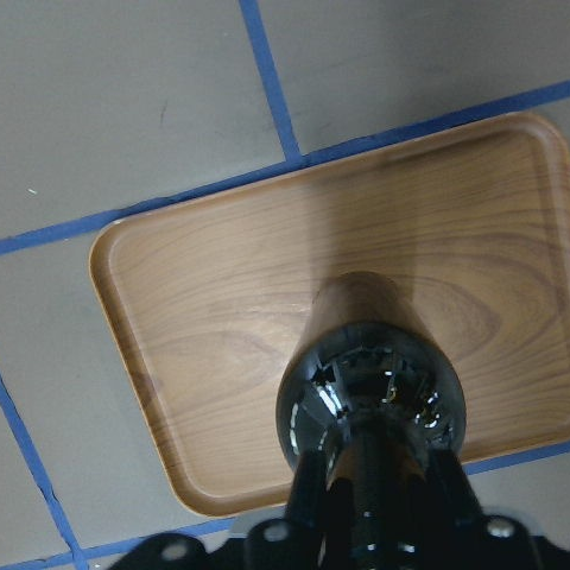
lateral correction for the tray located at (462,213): 70 mm right
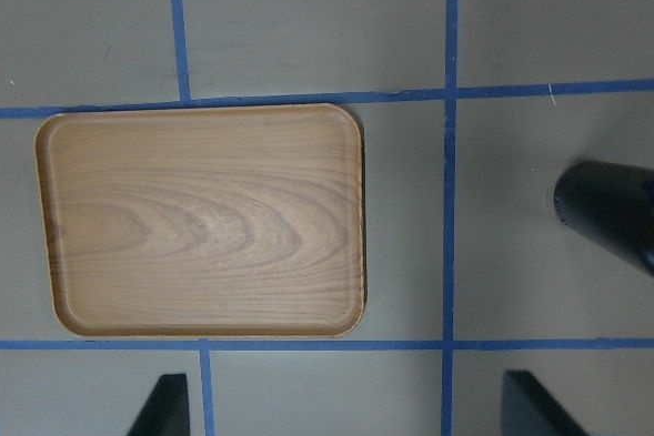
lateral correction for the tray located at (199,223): 111 mm left
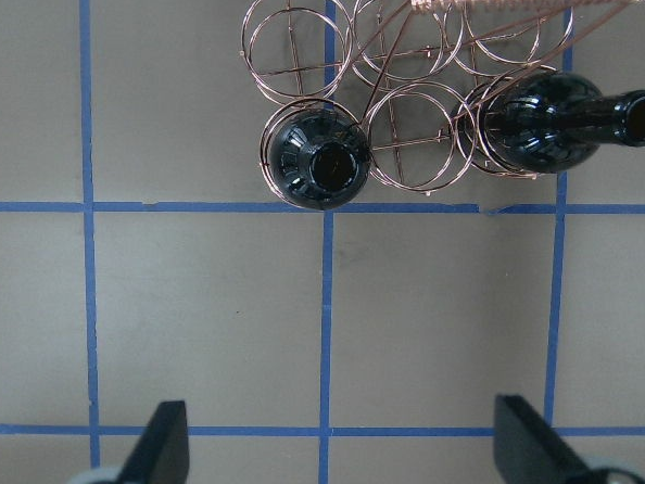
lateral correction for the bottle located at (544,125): 149 mm right
